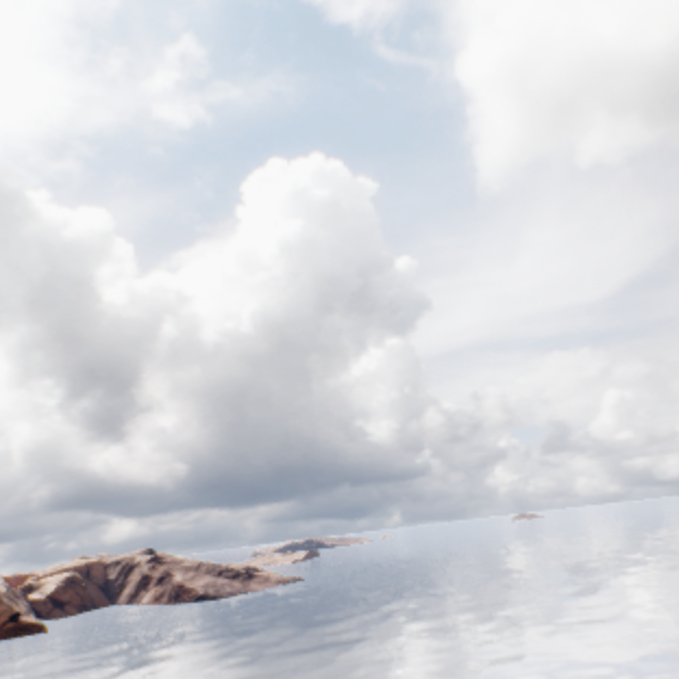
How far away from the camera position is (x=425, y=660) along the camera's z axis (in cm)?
5126

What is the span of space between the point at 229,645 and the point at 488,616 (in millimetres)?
27669

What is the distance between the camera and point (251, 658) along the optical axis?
2429 inches

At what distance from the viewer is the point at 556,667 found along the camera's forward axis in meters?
43.8

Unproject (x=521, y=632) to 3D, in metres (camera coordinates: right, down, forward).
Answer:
(16.22, 26.54, 57.20)

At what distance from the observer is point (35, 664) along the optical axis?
7496cm

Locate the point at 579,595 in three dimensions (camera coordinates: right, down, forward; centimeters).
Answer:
(2742, 2973, 7332)

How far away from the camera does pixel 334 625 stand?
245 ft

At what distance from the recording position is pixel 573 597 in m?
72.3

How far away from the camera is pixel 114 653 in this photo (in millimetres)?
75272

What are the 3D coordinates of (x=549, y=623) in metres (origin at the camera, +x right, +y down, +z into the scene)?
(19.47, 26.77, 59.38)

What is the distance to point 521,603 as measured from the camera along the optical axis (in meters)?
72.7

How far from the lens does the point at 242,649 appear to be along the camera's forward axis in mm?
67052
